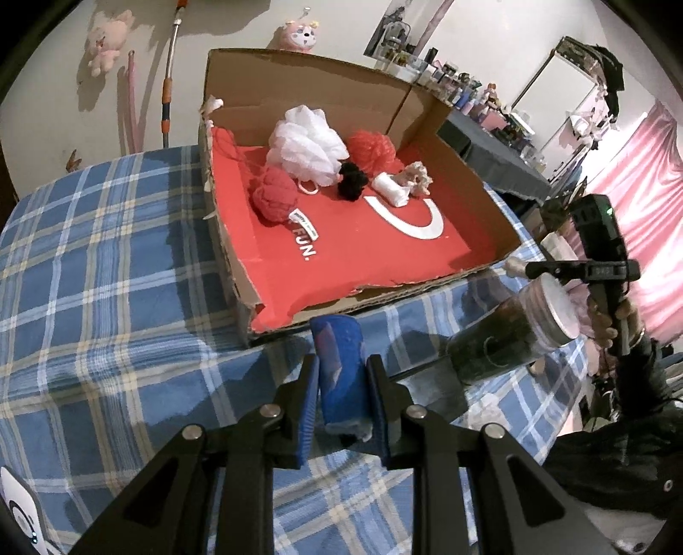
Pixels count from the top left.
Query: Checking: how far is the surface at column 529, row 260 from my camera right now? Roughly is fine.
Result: 44 cm
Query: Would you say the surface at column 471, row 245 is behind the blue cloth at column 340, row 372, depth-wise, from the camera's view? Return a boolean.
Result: true
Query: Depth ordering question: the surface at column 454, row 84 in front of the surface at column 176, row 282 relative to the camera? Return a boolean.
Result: false
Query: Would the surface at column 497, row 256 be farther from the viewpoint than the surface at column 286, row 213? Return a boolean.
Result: true
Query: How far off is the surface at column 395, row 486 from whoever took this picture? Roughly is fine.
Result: 16 cm
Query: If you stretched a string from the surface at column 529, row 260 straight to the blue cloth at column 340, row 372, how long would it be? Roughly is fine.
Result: 52 cm
